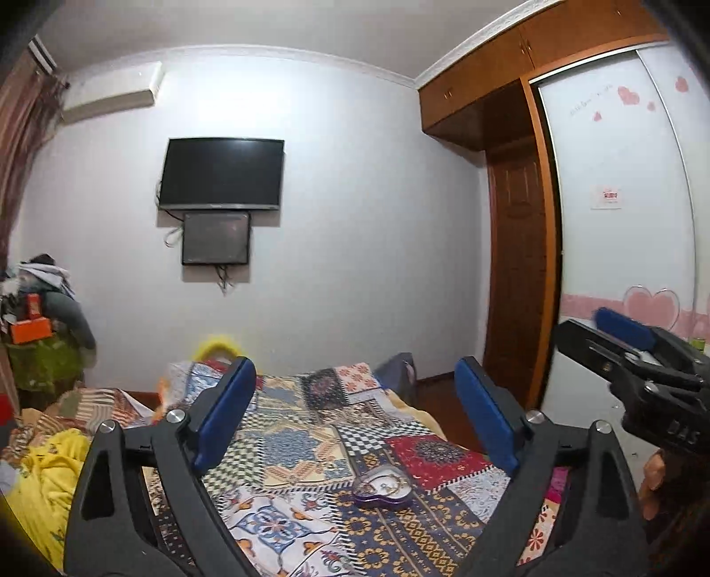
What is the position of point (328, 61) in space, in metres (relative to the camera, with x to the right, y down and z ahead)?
(-0.211, -1.707, 1.543)

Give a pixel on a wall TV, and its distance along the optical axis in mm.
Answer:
[221, 174], 1313 mm

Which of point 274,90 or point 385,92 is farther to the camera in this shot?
point 385,92

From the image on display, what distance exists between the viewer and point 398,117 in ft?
5.921

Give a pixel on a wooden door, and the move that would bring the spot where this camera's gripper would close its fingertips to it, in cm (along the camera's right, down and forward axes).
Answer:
[517,275], offset (127.0, -11.9, 174.3)

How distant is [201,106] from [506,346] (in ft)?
9.401

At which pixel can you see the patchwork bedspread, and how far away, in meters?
[306,440], 0.521 meters

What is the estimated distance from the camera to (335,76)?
1582 mm

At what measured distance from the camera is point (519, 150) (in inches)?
67.67

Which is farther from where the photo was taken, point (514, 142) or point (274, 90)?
point (514, 142)

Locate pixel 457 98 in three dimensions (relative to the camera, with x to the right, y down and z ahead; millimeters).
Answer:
(705, -1307, 1472)

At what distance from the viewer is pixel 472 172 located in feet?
7.014

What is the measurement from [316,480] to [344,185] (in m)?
1.629

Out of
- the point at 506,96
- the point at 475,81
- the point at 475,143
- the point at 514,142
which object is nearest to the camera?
the point at 506,96

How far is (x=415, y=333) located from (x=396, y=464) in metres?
1.588

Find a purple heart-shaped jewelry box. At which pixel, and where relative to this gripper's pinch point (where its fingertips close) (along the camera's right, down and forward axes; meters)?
[383,487], offset (0.046, 0.304, 0.236)

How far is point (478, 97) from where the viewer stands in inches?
51.21

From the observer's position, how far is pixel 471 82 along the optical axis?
131.6 cm

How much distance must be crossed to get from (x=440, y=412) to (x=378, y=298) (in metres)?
0.917

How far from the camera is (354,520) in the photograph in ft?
1.010

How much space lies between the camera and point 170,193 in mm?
1202

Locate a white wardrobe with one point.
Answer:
[621,200]
